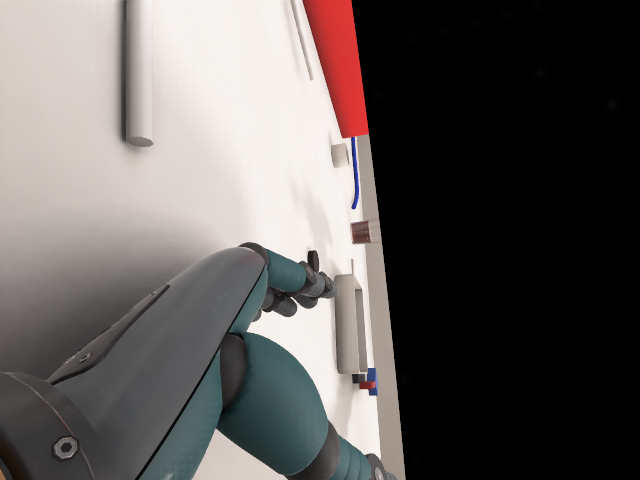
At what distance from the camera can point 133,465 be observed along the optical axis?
0.061 meters

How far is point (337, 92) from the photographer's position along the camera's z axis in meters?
0.822

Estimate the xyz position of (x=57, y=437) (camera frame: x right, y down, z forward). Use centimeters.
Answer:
(-4.3, 3.2, 5.2)

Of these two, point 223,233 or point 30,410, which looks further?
point 223,233

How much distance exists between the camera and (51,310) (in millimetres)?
115

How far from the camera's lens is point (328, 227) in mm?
626

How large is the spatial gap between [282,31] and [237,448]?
0.504 m

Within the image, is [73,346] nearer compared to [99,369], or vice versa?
[99,369]

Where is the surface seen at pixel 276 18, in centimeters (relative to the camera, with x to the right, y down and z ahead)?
(-6.0, -30.3, 43.6)

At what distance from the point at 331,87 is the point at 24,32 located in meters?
0.770

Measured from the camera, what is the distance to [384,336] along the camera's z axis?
2.460 meters

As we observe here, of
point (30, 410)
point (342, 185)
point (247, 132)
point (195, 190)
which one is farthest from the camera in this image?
point (342, 185)

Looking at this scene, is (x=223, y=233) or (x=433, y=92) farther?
(x=223, y=233)

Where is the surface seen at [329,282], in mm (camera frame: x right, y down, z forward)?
(6, 27, 206)

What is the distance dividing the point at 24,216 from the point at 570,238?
15.3 cm

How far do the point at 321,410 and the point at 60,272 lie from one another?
0.108m

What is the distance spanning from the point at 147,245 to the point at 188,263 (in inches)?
1.32

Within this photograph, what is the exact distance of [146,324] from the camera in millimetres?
85

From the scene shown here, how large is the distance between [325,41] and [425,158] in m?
0.762

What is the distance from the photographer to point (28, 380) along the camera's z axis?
6.2 cm

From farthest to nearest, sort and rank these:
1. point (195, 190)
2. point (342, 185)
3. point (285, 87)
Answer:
1. point (342, 185)
2. point (285, 87)
3. point (195, 190)

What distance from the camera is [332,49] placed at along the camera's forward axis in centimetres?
71.3

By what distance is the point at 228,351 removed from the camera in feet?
0.300
